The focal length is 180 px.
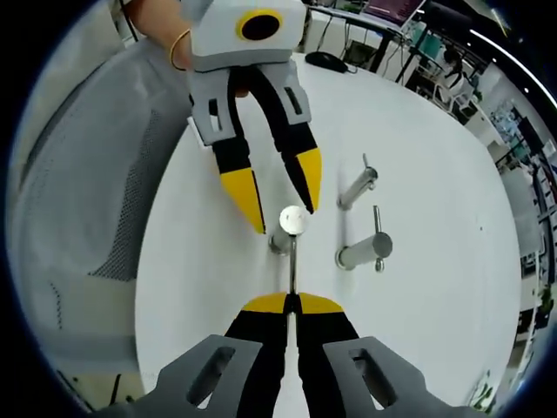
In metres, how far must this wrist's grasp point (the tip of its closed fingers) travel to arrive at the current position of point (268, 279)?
0.041

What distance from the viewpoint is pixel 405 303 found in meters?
0.165

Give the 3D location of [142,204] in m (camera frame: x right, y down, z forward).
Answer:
(-0.196, -0.012, 0.195)

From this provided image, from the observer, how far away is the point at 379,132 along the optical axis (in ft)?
0.877

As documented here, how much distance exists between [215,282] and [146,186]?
0.556 ft

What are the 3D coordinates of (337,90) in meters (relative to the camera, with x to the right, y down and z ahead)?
(0.102, -0.250, 0.305)

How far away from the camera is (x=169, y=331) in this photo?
4.92 inches

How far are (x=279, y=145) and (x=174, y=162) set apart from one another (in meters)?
0.148

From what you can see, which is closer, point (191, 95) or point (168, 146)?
point (191, 95)

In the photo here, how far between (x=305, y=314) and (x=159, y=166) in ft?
0.858

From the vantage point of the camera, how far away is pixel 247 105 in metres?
0.249

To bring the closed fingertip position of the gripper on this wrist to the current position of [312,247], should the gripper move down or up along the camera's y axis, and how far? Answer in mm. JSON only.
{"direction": "up", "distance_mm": 28}

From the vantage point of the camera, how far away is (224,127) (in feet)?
0.348

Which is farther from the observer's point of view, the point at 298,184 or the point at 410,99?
the point at 410,99

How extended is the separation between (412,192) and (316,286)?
0.198 meters

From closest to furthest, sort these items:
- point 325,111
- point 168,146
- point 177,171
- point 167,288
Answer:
point 167,288 → point 177,171 → point 168,146 → point 325,111

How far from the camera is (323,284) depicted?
0.543 ft

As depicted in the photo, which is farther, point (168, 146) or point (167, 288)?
point (168, 146)

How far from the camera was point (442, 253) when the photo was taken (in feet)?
0.645

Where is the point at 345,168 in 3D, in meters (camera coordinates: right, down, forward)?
(0.074, -0.057, 0.222)

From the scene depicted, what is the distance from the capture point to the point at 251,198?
117 mm

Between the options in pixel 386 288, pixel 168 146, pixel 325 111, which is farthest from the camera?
pixel 325 111

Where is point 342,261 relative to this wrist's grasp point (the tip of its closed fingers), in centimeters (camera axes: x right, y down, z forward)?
(4.9, -1.5, 4.3)

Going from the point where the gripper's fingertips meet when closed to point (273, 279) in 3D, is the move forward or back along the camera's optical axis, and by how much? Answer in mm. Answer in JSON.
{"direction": "forward", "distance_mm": 36}

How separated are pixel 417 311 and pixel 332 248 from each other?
0.474ft

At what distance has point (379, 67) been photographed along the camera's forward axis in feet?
4.241

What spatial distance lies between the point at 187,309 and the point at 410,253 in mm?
255
